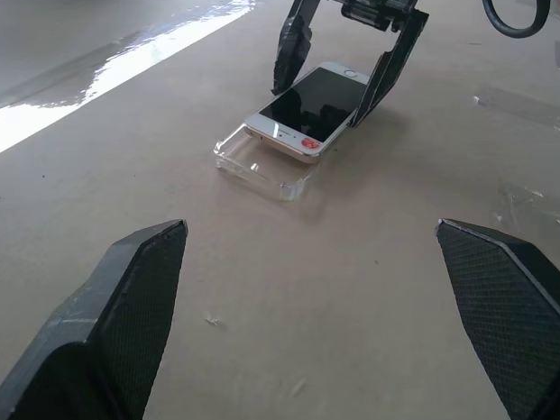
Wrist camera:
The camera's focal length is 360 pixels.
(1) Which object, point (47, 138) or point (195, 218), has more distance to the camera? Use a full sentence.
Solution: Ranking point (47, 138) and point (195, 218) by depth, the farther comes out as point (47, 138).
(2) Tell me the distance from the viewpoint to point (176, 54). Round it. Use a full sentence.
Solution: Point (176, 54) sits 32 centimetres from the camera.
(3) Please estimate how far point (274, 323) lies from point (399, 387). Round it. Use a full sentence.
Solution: The direct distance between point (274, 323) and point (399, 387) works out to 6 centimetres.
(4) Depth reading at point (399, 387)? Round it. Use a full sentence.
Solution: From the lens, point (399, 387) is about 14 centimetres away.
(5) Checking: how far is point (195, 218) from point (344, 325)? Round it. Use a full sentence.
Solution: The distance separating point (195, 218) and point (344, 325) is roughly 9 centimetres.
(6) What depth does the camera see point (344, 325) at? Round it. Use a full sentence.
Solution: The distance from the camera to point (344, 325) is 16 centimetres.
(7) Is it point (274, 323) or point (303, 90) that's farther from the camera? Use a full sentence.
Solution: Of the pair point (274, 323) and point (303, 90), the one farther out is point (303, 90).
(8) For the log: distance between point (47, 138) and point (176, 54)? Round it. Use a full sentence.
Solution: Point (47, 138) and point (176, 54) are 14 centimetres apart.
